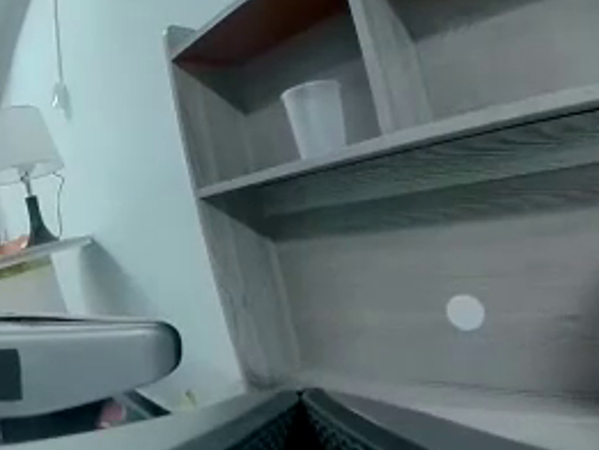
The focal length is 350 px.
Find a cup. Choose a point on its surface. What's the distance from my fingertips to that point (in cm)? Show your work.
Where the fingertips would meet: at (284, 391), depth ≈ 10.7 cm
Cup: at (310, 115), depth ≈ 36.3 cm
Ahead = object depth − fingertip depth = 36.3 − 10.7 = 25.6 cm
Right of the fingertips ≈ 1.2 cm
Down from the fingertips ≈ -17.4 cm
Straight-line distance = √(ahead² + right² + down²) = √(25.6² + 1.2² + (-17.4)²) = 31.0 cm
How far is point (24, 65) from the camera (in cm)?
161.3
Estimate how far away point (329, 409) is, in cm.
9.4
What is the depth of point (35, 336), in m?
0.095
